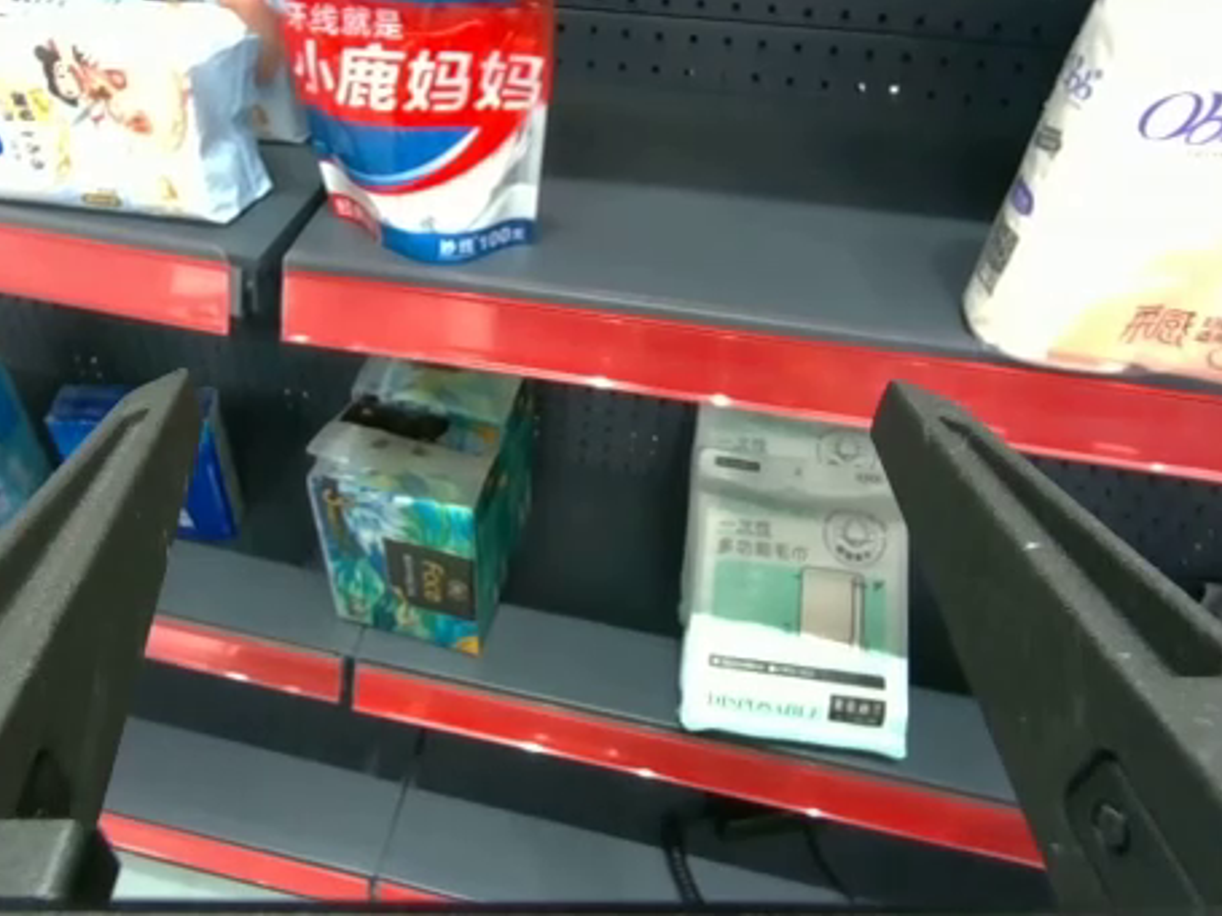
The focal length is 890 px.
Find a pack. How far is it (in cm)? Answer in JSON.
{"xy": [414, 25], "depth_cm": 42.7}
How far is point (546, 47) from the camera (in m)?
0.424
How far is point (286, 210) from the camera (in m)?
0.523
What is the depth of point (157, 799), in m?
0.967
